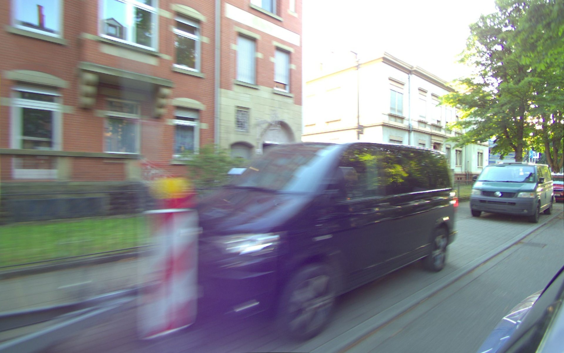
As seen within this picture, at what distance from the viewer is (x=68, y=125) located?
9.34m

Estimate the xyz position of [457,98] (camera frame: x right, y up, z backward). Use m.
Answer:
(9.86, 3.91, -16.03)

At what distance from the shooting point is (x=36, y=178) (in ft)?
25.3

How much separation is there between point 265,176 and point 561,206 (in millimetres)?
16653

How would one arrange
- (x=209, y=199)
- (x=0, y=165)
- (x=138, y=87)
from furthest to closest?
(x=0, y=165), (x=209, y=199), (x=138, y=87)

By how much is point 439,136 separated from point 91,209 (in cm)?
2760

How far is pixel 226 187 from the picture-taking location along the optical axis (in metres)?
3.52

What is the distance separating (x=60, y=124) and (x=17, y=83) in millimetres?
1483

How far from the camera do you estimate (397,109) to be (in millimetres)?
22721

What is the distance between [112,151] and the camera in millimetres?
10416

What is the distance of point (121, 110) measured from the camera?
35.5 feet

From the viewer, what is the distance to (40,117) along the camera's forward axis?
1315cm

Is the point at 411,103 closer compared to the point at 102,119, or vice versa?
the point at 102,119

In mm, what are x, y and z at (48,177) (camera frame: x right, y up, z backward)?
(-6185, -112, -7858)

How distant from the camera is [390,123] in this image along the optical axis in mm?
21726

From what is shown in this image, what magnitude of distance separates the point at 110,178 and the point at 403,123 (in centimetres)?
2083

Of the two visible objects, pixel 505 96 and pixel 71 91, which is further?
pixel 505 96

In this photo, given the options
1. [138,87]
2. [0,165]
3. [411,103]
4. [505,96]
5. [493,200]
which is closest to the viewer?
[138,87]

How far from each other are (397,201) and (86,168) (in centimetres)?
851

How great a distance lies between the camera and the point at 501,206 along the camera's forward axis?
31.5 feet

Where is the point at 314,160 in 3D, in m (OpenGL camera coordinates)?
(0.40, 0.14, -3.21)

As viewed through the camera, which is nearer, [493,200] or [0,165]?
[0,165]

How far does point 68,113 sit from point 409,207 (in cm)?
1033
